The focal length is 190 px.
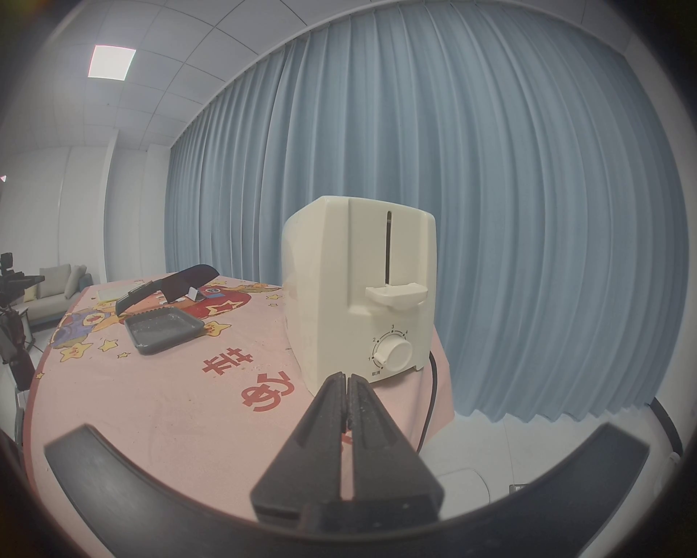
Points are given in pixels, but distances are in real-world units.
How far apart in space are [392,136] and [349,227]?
0.985 metres

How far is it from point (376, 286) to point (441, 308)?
820 mm

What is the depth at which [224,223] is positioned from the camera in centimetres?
151.1

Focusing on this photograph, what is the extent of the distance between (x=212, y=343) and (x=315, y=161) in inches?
42.82

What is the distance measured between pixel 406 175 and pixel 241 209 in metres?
1.227

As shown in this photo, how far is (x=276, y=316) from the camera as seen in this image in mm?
319

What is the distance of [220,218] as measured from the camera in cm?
150.5

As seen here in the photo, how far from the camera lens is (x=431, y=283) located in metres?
0.168

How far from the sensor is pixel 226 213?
1492mm

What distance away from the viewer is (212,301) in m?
0.377

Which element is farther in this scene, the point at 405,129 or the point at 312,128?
the point at 312,128

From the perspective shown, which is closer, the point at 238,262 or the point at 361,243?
the point at 361,243

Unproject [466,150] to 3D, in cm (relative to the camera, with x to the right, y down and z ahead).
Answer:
(52.0, -56.7, 65.1)

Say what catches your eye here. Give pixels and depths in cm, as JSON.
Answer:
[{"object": "lever", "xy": [395, 294], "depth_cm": 12.8}, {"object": "dial", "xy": [392, 353], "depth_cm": 14.0}]

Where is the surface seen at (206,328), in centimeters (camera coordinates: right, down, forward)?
(-22.2, 7.8, 24.7)

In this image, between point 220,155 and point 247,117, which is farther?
point 220,155

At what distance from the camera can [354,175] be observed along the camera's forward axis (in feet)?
2.988

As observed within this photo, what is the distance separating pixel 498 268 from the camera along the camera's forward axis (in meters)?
0.681
